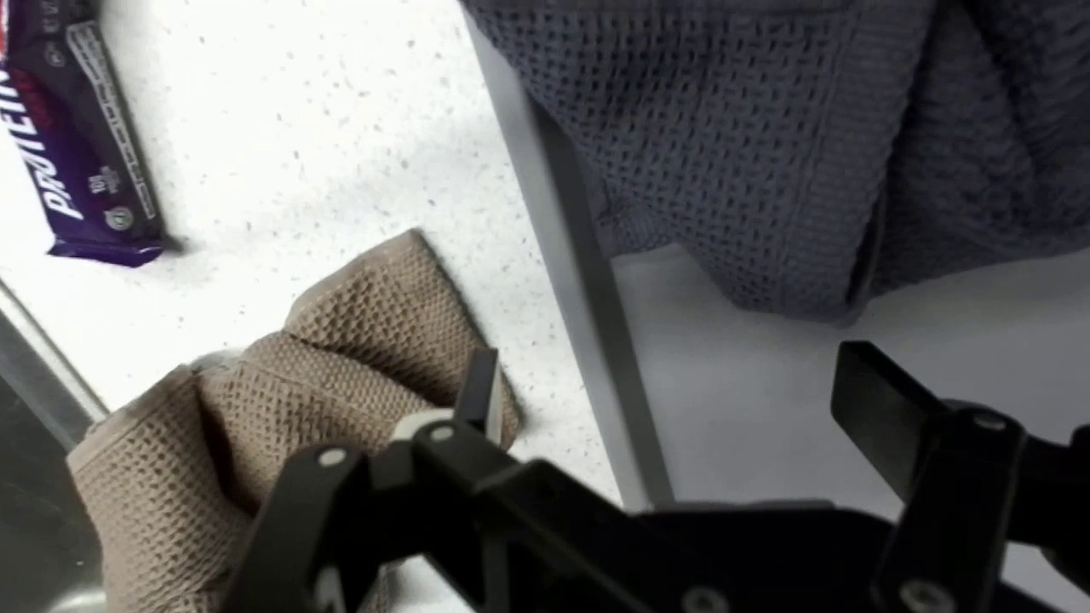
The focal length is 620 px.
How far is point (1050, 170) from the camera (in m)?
0.167
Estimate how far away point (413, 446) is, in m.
0.112
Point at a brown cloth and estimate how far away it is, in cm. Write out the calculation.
Location: (175, 465)
Edge pixels: (103, 554), (460, 301)
Size in the image = sqrt((460 - 103)**2 + (554 - 301)**2) = 438 px
Physical size ~ 17.9 cm
Depth = focal length * physical size / size in the image = 620 * 17.9 / 438 = 25.3 cm
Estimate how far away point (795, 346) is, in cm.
23.9
